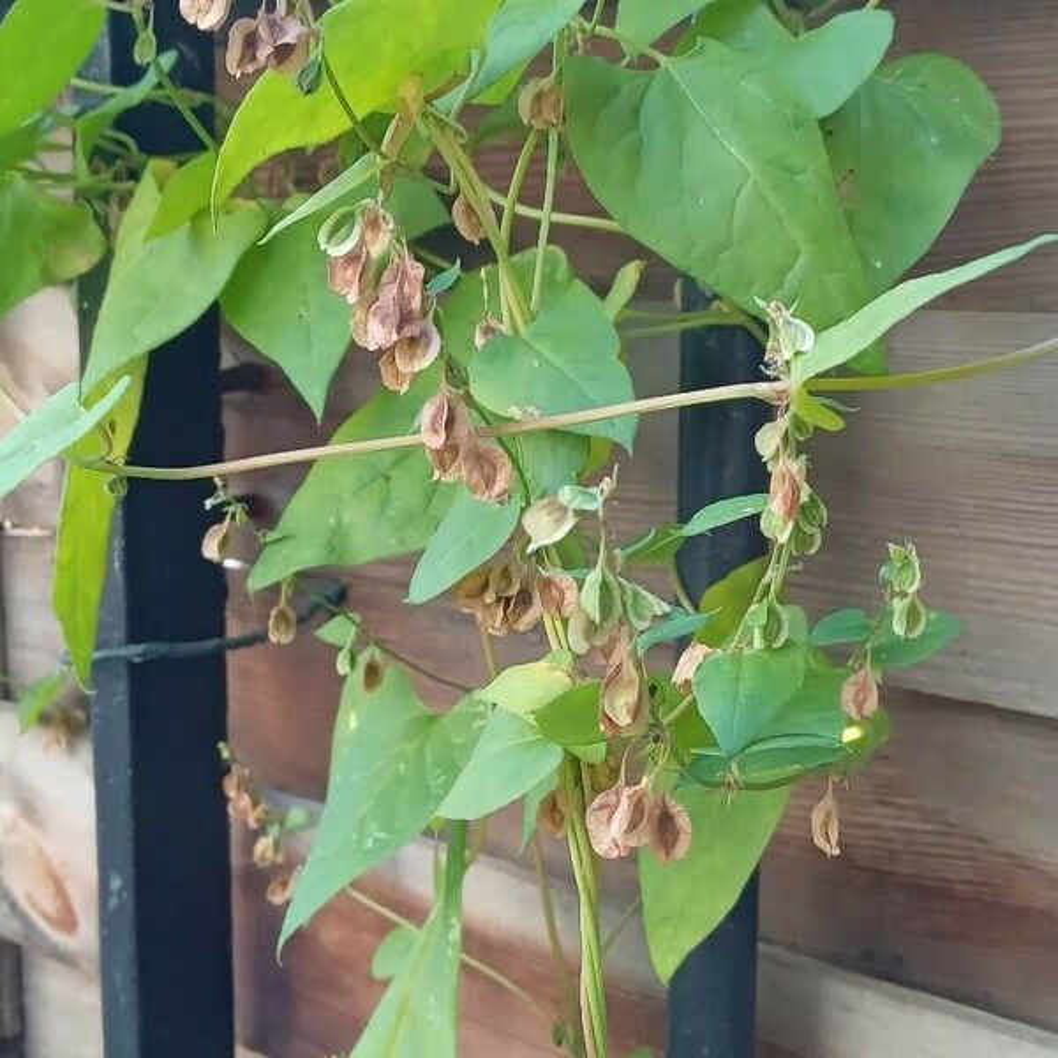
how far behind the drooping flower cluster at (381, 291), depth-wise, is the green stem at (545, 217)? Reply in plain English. How much farther the green stem at (545, 217) is than the drooping flower cluster at (381, 291) from the camera: 5.0 cm.
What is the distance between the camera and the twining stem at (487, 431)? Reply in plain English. The z-distance from the camera to the twining stem at (487, 431) is 25.5 cm.
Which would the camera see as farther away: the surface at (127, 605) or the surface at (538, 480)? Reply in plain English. Of the surface at (127, 605) and the surface at (538, 480), the one sitting further away is the surface at (127, 605).
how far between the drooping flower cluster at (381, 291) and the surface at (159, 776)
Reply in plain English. As the crow flies, the drooping flower cluster at (381, 291) to the surface at (159, 776) is 21.3 cm.
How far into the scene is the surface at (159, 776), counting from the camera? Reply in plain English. From where the picture was taken, the surface at (159, 776) is about 42.7 cm away.
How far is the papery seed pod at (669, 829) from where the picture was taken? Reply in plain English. Along the camera's viewing axis, the papery seed pod at (669, 829) is 25.6 cm out.
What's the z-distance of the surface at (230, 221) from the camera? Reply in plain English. Looking through the camera, the surface at (230, 221) is about 34.2 cm away.
